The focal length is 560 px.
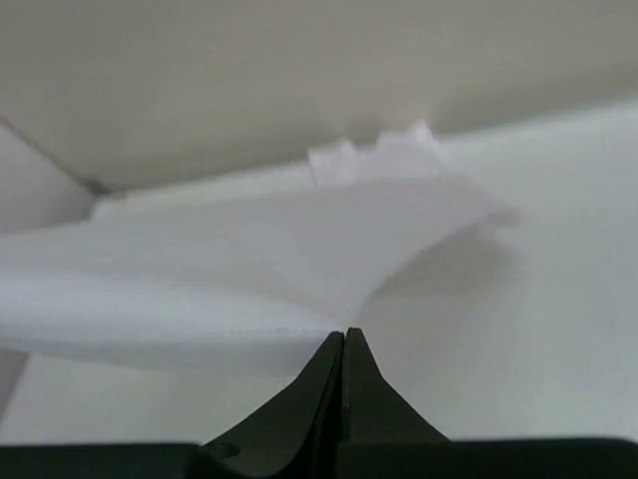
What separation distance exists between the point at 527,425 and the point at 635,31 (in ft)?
1.248

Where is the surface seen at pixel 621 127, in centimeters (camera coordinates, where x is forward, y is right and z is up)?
(55.7, 31.2, 11.6)

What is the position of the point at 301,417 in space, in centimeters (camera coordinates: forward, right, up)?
(8.9, -0.3, -2.9)

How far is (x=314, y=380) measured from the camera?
107mm

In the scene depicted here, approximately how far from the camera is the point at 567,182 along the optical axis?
55.2 cm

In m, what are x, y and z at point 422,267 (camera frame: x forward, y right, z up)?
(0.580, 0.109, -0.030)

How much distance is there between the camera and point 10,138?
908mm

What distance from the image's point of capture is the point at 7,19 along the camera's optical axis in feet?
2.201

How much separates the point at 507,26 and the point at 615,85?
0.462ft

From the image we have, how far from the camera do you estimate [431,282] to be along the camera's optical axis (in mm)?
567

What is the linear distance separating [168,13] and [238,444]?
61.4 centimetres

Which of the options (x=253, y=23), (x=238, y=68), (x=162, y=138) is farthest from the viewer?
(x=162, y=138)

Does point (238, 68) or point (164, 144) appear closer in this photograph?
point (238, 68)

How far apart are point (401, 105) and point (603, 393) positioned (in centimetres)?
39.0

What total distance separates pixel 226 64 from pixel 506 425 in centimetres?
49.1

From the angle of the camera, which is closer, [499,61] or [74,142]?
[499,61]

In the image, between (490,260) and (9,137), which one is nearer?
(490,260)

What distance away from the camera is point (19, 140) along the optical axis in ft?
2.977

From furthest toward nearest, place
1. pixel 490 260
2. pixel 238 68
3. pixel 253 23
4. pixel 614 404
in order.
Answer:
pixel 238 68
pixel 253 23
pixel 490 260
pixel 614 404

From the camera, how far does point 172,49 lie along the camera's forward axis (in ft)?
2.159

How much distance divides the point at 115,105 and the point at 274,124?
217mm

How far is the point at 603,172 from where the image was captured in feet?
1.766

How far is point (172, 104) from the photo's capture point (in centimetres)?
74.6
